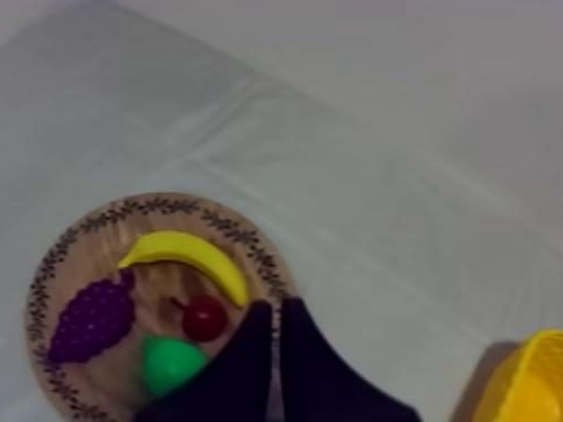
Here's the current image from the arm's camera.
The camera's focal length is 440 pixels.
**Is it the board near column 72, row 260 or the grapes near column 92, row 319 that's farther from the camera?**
board

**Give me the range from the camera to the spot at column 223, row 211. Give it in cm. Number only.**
52.5

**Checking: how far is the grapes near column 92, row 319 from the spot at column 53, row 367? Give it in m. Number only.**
0.076

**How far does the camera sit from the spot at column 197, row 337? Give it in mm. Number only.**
426

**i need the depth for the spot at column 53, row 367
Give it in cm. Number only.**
39.4

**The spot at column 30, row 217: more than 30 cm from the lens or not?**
Yes.

